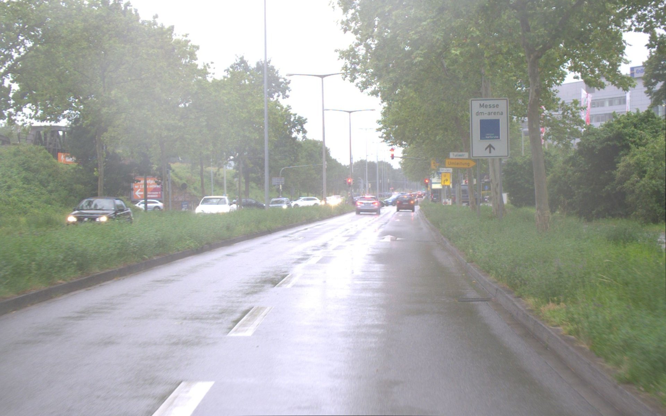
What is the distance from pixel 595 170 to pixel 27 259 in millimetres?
45153

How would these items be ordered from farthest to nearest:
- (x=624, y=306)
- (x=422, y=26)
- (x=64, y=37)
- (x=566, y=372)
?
1. (x=64, y=37)
2. (x=422, y=26)
3. (x=624, y=306)
4. (x=566, y=372)

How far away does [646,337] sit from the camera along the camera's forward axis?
8.73 metres

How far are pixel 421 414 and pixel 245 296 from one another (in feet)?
27.7

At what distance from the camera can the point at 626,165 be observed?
55.6 meters

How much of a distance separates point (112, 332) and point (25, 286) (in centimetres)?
333

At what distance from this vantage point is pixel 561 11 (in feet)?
87.0

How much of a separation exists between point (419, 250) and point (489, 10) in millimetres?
7147

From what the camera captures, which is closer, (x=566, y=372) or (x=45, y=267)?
(x=566, y=372)

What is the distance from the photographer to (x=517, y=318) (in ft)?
45.1

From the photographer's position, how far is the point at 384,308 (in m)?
14.6

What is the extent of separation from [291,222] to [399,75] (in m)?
10.7

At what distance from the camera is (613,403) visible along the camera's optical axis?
8361mm

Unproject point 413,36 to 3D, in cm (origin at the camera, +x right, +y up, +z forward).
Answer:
(259, 521, 3732)

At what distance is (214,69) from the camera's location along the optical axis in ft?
243

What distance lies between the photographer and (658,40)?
26761 mm

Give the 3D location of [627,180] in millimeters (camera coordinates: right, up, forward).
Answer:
(13722, 1057, 54972)

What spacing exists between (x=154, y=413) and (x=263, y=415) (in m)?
0.73

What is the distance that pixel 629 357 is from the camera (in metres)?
9.05

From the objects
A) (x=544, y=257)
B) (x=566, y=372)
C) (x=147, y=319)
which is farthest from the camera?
(x=544, y=257)

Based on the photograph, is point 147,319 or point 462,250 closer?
point 147,319

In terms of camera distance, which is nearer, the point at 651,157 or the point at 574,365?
the point at 574,365

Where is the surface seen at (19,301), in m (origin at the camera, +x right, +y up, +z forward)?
(-3.75, -1.16, 14.28)
